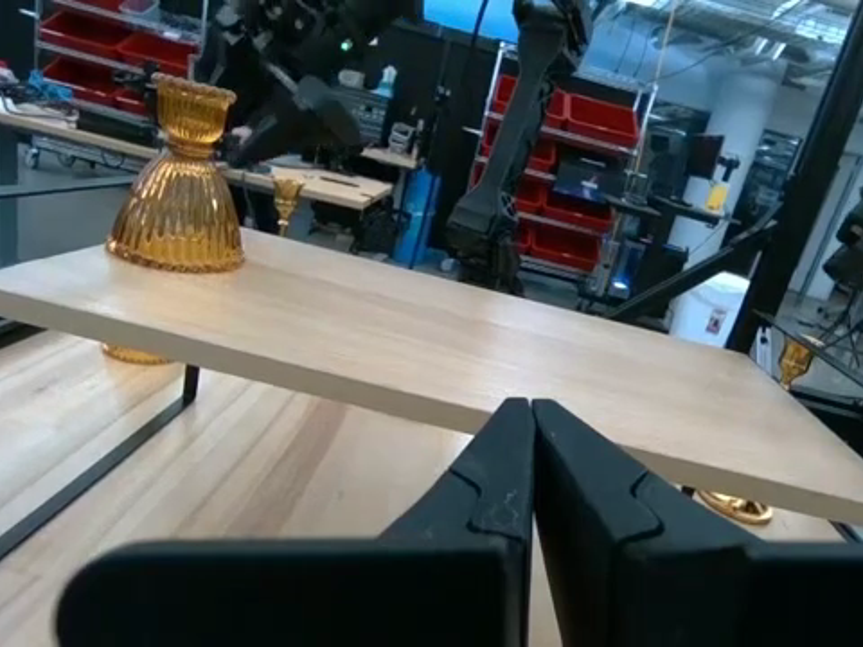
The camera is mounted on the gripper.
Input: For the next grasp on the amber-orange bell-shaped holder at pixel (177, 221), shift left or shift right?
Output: left
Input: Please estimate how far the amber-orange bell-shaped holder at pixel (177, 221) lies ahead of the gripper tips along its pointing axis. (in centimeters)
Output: 19.4
